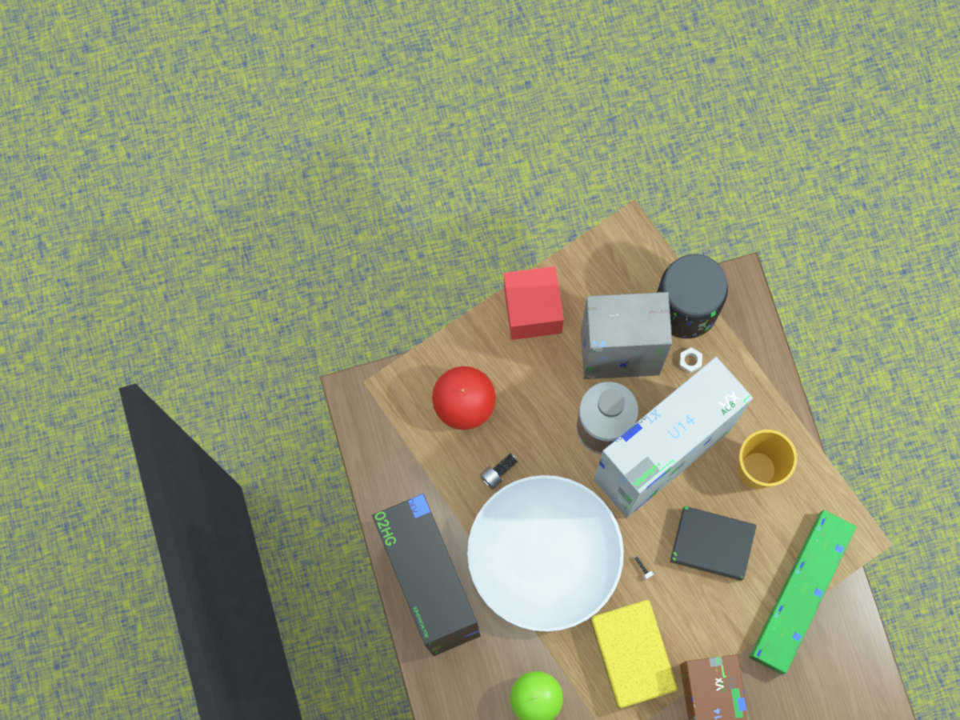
depth of the box at x=671, y=437: 6 feet
depth of the bottle at x=606, y=415: 6 feet
the point at x=598, y=364 camera range: 7 feet
the point at x=583, y=33 depth: 9 feet
farther target (the point at x=946, y=230, the point at x=811, y=561): the point at x=946, y=230
distance camera to the point at x=131, y=130: 9 feet
distance the box at x=671, y=437 to the point at x=946, y=230: 4 feet
the point at x=488, y=550 camera depth: 7 feet
